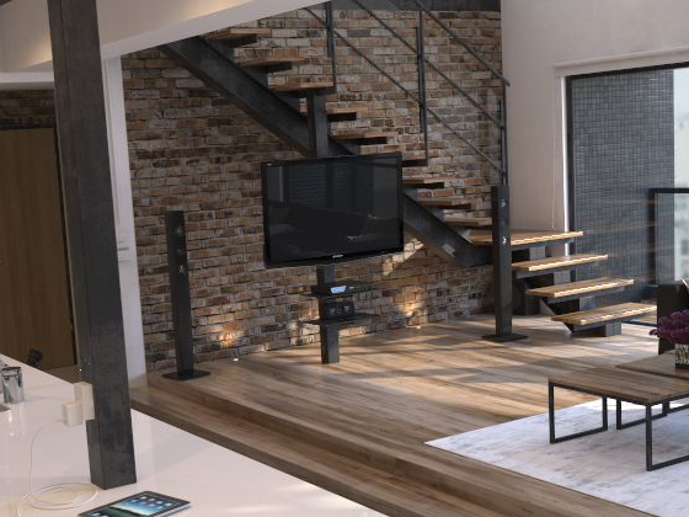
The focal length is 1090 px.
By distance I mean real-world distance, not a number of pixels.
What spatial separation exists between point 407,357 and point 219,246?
1.67m

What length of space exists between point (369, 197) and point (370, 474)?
2.82m

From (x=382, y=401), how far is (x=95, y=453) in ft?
13.0

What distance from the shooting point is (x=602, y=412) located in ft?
19.3

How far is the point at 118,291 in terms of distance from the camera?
2.94m

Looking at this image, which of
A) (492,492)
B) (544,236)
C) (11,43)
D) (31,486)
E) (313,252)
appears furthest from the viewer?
(544,236)

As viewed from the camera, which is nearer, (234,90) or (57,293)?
(234,90)

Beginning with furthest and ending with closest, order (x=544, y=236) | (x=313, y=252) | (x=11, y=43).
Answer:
(x=544, y=236)
(x=313, y=252)
(x=11, y=43)

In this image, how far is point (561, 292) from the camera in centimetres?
850

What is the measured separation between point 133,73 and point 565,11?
3.68m

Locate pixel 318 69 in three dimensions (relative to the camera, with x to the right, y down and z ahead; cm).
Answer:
(-22, -151, 881)

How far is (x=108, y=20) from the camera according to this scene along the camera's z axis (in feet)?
19.2

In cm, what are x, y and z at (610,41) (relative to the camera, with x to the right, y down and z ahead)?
(210, -171, 891)

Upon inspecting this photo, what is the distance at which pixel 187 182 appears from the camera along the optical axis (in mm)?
8193

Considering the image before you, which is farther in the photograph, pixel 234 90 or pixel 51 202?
pixel 51 202

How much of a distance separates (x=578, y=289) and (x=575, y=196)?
1164 millimetres

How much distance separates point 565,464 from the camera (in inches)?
209

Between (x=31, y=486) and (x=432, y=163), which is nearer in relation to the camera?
(x=31, y=486)

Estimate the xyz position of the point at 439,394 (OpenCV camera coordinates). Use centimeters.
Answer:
(60, 86, 692)

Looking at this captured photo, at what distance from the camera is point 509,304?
865 cm

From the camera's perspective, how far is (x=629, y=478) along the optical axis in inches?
200

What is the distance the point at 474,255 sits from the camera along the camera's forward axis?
925cm

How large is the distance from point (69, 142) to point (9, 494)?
99cm
